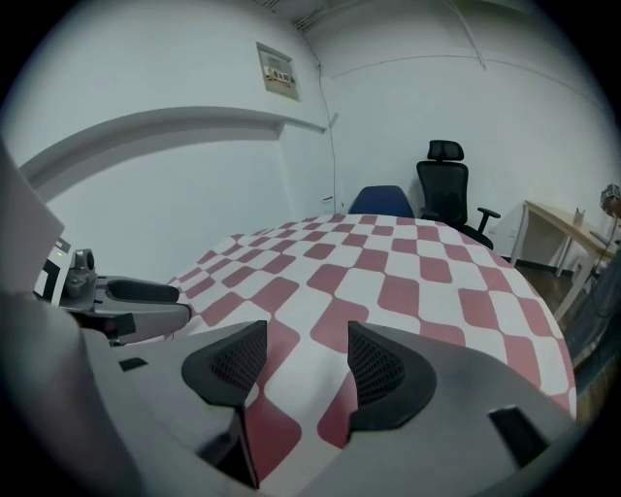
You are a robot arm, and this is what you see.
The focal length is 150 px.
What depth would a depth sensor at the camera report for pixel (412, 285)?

It's roughly 22.3 centimetres from the lens.

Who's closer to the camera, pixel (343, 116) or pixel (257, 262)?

Pixel (257, 262), it seems.

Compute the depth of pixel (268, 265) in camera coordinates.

Roughly 37.3 centimetres.

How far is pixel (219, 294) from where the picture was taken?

The depth is 29.4 centimetres.

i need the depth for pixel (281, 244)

About 48.1 centimetres.

